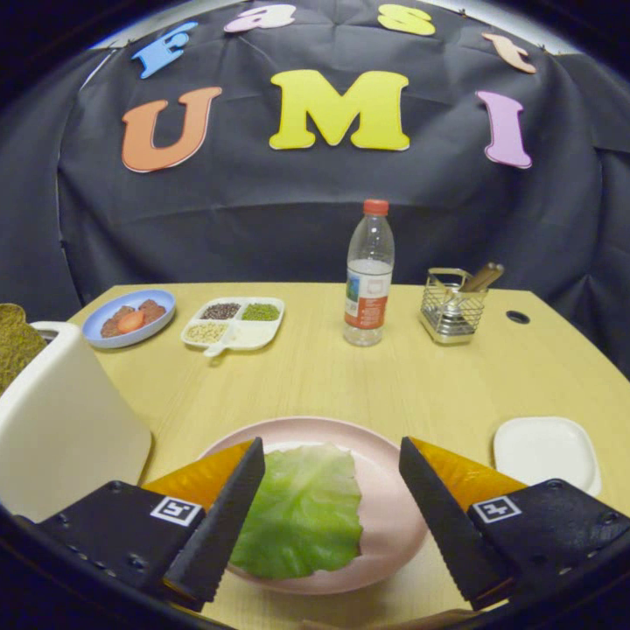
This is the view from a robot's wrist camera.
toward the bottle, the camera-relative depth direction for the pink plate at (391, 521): farther
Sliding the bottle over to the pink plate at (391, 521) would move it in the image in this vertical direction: down.
